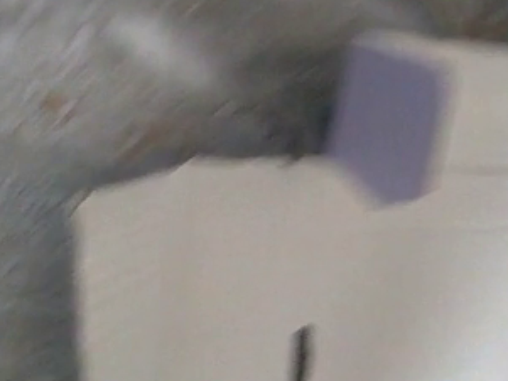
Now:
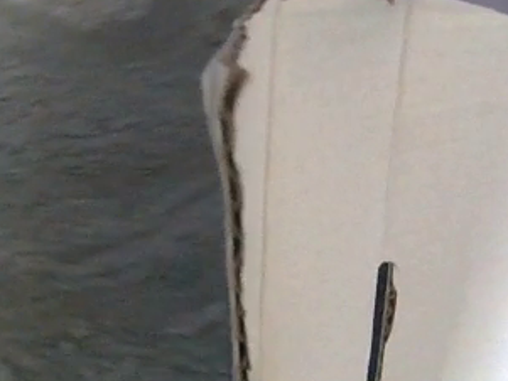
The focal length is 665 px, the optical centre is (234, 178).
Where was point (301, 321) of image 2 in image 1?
[266, 374]
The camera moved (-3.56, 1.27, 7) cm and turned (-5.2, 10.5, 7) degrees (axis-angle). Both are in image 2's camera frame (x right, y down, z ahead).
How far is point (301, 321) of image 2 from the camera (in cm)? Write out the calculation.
Match in image 1: (266, 374)
Lens distortion: small
Corrected for the turn = (266, 374) rotated by (5.2, -10.5, -7) degrees = (164, 313)
Shift in x = 164 - 301 = -137 px
Pixels from centre = 164 - 234 = -70 px
Depth = (focal length · move right - pixels from centre · move ahead) / shift = (665 · (-3.56) - (-70) · 7) / (-137) = (-2367.4 - (-490)) / (-137) = -1877.4 / (-137) = 13.7 cm
